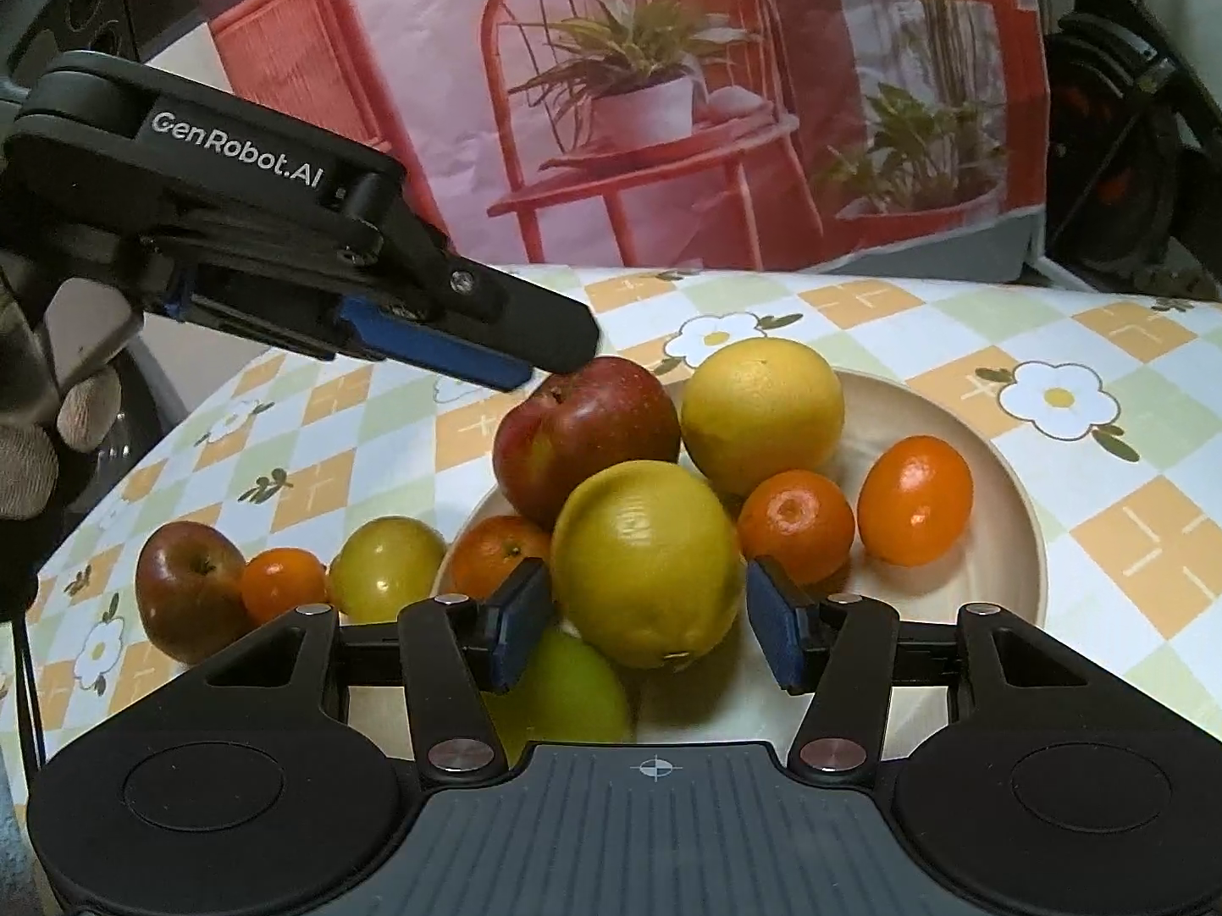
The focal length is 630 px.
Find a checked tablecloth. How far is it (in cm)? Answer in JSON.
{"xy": [1186, 533], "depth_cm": 15.8}
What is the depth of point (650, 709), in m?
0.175
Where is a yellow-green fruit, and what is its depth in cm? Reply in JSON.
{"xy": [386, 567], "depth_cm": 20.1}
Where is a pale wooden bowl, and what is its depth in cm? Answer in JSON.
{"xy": [1013, 508], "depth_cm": 16.7}
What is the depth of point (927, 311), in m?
0.307
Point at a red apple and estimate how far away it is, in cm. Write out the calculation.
Position in the image: (585, 436)
Edge pixels: (497, 480), (664, 391)
Apparent span = √((664 - 497)² + (480 - 391)²) = 189 px
Real span ≈ 6.5 cm
Depth = focal length · real span / apparent span = 630 · 6.5 / 189 = 21.7 cm
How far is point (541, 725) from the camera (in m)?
0.128
